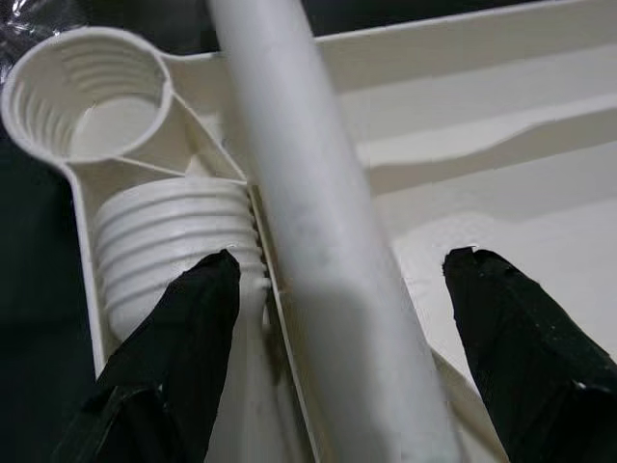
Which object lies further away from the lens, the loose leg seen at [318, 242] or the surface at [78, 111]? The surface at [78, 111].
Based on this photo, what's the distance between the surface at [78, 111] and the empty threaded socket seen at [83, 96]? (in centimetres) 0.6 centimetres.
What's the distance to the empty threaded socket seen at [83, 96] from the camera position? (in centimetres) 14.7 centimetres.
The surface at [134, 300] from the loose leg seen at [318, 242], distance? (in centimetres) 5.2 centimetres.
